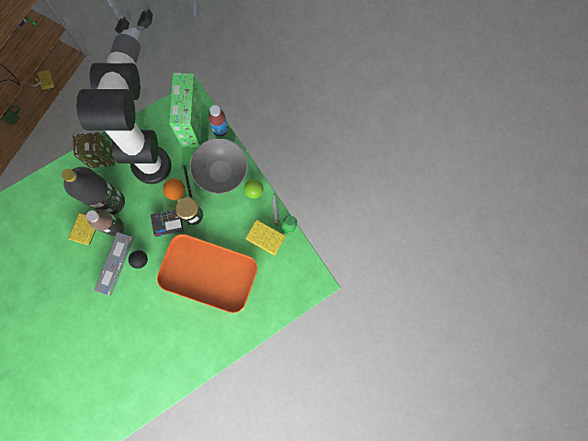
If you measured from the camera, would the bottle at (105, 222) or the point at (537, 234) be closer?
bottle at (105, 222)

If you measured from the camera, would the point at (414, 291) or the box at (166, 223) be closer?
box at (166, 223)

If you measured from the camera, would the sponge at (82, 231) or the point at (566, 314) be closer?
sponge at (82, 231)

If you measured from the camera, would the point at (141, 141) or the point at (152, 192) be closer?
point at (141, 141)

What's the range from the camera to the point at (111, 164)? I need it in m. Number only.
1.42

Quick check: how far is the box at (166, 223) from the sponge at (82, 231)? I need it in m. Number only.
0.25

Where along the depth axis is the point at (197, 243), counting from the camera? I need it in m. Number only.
1.40

